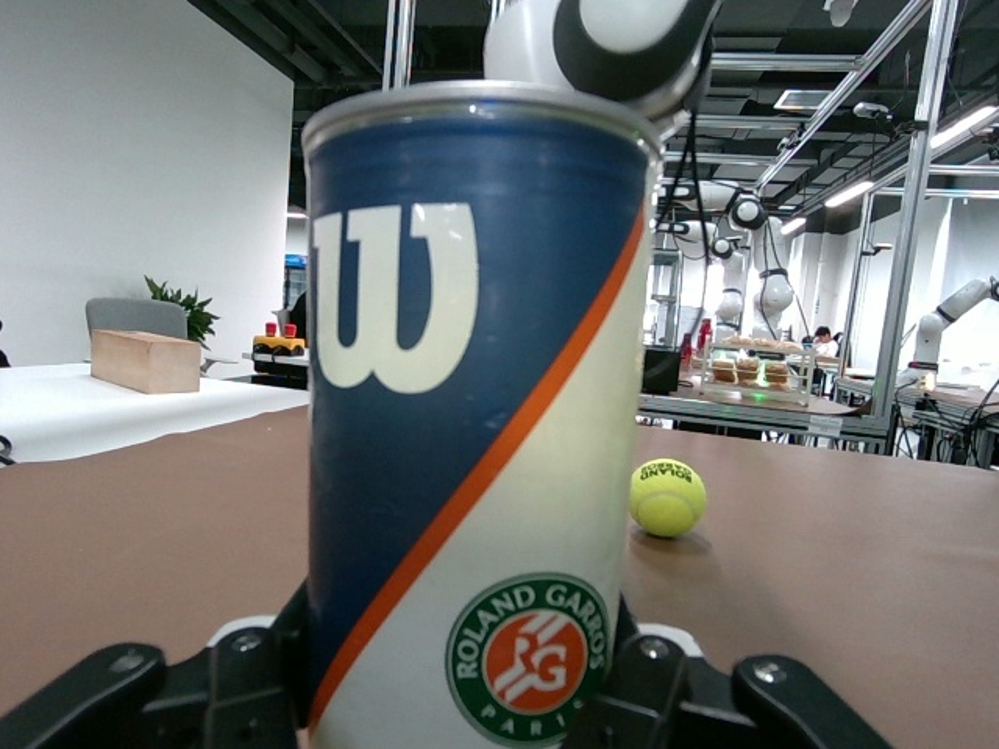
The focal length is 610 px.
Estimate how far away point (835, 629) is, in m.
0.37
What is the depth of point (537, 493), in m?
0.10
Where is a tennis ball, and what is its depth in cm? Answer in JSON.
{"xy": [667, 487], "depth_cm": 50.7}
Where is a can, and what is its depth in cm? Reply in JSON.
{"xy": [479, 241], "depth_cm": 9.0}
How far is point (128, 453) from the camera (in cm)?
63.0
